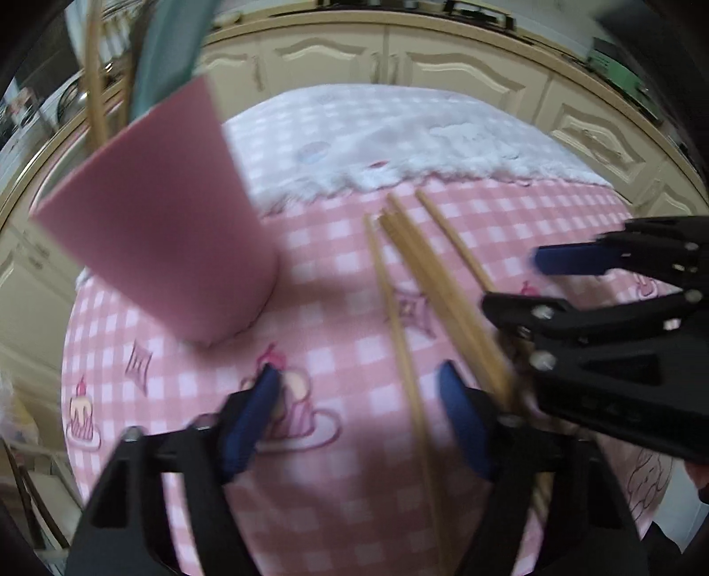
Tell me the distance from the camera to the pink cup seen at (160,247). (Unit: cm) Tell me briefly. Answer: 6.7 cm.
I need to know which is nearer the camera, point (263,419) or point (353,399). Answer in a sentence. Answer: Point (263,419) is nearer the lens.
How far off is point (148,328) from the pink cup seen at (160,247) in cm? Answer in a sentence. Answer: It's about 9.7 cm.
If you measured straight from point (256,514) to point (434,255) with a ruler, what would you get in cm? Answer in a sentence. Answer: I'd say 16.2 cm.
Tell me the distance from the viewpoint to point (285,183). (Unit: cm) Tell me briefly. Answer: Depth: 17.1 cm.
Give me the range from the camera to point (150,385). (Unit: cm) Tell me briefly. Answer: Around 11.5 cm.
